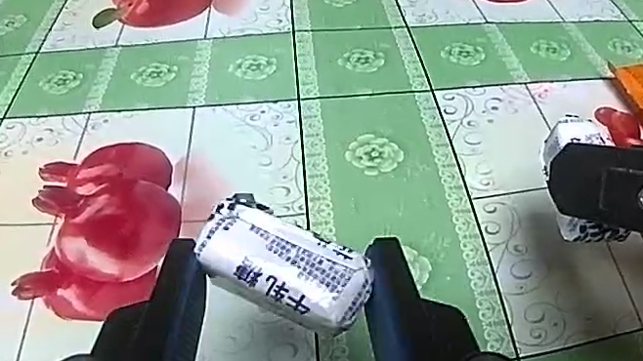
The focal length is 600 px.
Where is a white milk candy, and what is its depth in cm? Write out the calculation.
Pixel: (284, 279)
Endpoints: (204, 227), (363, 307)
Apparent size = √((363 − 204)² + (307 − 227)²) = 178 px
Physical size ≈ 3.4 cm
Distance from the camera = focal length × physical size / apparent size = 600 × 3.4 / 178 = 11.5 cm
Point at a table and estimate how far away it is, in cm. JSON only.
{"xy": [358, 28], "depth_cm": 32.0}
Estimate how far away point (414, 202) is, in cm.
21.8
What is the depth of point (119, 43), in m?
0.322
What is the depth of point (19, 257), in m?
0.203
